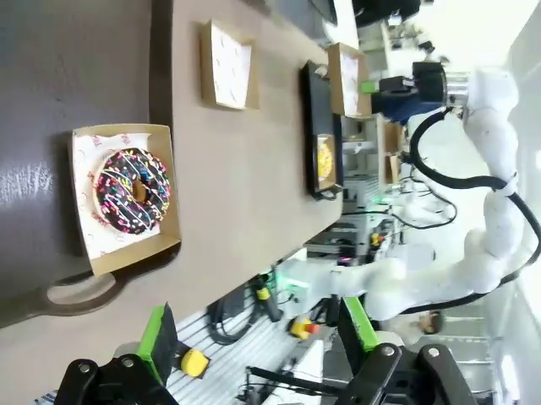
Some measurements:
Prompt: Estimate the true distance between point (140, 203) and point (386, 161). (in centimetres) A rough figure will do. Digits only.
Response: 229

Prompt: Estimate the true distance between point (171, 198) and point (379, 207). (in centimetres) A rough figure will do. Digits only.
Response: 233

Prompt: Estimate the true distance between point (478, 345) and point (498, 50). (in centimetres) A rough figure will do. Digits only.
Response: 390

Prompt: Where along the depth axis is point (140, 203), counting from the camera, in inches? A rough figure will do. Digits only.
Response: 12

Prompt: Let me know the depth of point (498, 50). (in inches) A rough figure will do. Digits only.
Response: 108

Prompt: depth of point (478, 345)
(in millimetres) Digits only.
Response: 3141

